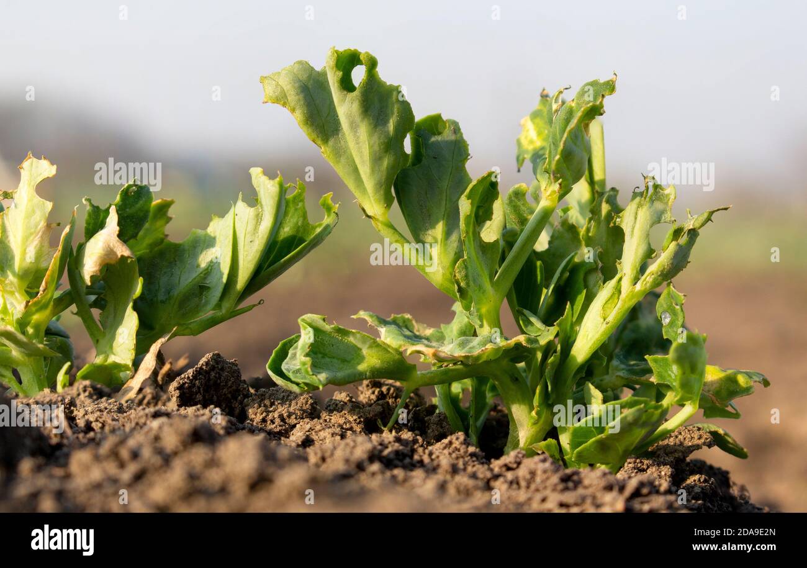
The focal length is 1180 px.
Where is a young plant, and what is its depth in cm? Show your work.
Position in the image: (516, 263)
Edges: (261, 77), (742, 452)
Size in the image = √((742 - 261)² + (452 - 77)²) = 610 px
True size ≈ 12.3 cm
Distance = focal length × true size / size in the image = 1180 × 12.3 / 610 = 23.8 cm
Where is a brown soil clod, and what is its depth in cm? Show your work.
Position in the image: (212, 385)
Edges: (171, 383), (249, 389)
Size in the image = √((249 - 171)² + (389 - 383)²) = 78 px
True size ≈ 1.7 cm
Distance = focal length × true size / size in the image = 1180 × 1.7 / 78 = 25.7 cm
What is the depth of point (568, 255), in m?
0.256
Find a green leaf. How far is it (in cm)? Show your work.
Position in the image: (436, 193)
Edges: (432, 115), (437, 287)
Size in the image = √((437 - 432)² + (287 - 115)²) = 172 px
True size ≈ 3.5 cm
Distance = focal length × true size / size in the image = 1180 × 3.5 / 172 = 24.0 cm
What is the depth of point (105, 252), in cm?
24.3
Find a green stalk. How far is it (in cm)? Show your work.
Position in the image: (524, 244)
Edges: (496, 303), (556, 189)
Size in the image = √((556 - 496)² + (303 - 189)²) = 129 px
True size ≈ 2.6 cm
Distance = focal length × true size / size in the image = 1180 × 2.6 / 129 = 23.8 cm
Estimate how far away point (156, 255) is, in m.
0.267
